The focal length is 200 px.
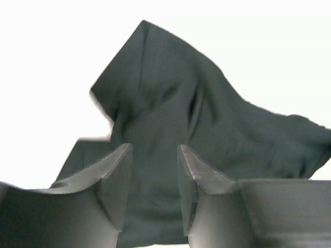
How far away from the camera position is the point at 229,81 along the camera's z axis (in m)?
0.267

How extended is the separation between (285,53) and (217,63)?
10.0 centimetres

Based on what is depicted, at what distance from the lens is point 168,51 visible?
0.229 metres

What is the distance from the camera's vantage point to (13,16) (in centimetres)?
17.8

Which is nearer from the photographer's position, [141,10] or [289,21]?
[141,10]

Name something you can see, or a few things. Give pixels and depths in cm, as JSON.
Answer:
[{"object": "shorts", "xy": [171, 104], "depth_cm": 25.5}]

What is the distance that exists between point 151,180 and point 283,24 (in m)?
0.266

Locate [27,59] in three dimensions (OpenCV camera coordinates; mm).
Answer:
(-130, -65, 196)

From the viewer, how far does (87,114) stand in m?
0.237

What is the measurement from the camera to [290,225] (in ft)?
0.098

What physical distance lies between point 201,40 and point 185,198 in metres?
0.193

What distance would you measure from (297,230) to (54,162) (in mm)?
276

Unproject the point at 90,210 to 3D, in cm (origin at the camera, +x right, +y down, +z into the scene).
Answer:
(-2.3, 2.7, 6.4)

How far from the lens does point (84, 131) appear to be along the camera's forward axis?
246mm

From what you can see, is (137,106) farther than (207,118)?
No

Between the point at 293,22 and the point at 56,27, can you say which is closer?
the point at 56,27

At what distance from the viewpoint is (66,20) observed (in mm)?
189

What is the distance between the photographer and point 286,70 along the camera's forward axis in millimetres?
283
